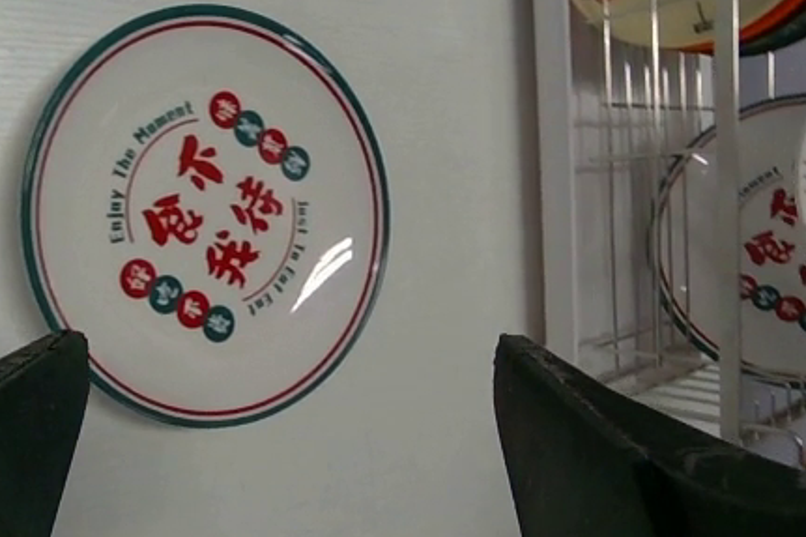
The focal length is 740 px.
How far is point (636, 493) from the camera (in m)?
0.081
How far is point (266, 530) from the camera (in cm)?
39.4
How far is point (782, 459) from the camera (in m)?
0.409
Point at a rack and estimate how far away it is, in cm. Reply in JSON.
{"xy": [552, 92], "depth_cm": 48.5}
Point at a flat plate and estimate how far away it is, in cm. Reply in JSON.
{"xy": [206, 214], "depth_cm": 36.4}
